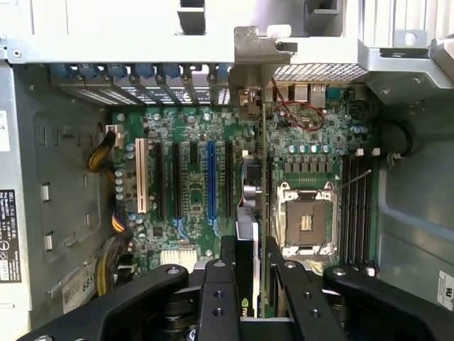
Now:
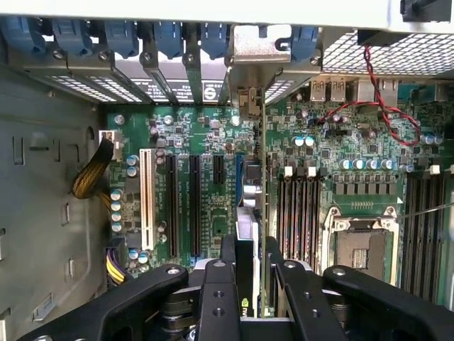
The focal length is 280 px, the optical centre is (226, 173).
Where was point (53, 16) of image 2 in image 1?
[79, 62]
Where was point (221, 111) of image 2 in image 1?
[196, 110]
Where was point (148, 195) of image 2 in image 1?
[142, 172]
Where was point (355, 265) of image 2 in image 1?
[303, 228]
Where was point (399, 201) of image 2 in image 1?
[336, 177]
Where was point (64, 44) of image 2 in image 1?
[84, 72]
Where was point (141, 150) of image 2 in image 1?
[136, 140]
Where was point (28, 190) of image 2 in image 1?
[61, 161]
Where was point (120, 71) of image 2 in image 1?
[117, 86]
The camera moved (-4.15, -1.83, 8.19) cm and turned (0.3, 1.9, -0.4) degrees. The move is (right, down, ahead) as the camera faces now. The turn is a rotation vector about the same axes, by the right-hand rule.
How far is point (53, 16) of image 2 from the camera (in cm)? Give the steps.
In image 1: (79, 62)
Lens distortion: small
With the camera's turn undone = (79, 62) rotated by (-0.3, -1.9, 0.4) degrees = (68, 61)
Disparity in y = 61 - 16 = 45 px
Pixels from centre = 61 - 173 = -112 px
Depth = (focal length * move down - pixels from centre * move ahead) / disparity = (280 * (-1.83) - (-112) * 8.19) / 45 = (-512.4 - (-917.28)) / 45 = 404.88 / 45 = 9.0 cm
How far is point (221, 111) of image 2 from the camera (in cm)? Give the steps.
In image 1: (196, 110)
Lens distortion: small
With the camera's turn undone = (196, 110) rotated by (-0.3, -1.9, 0.4) degrees = (187, 111)
Disparity in x = 187 - 221 = -34 px
Pixels from centre = 187 - 226 = -39 px
Depth = (focal length * move right - pixels from centre * move ahead) / disparity = (280 * (-4.15) - (-39) * 8.19) / (-34) = (-1162 - (-319.41)) / (-34) = -842.59 / (-34) = 24.8 cm
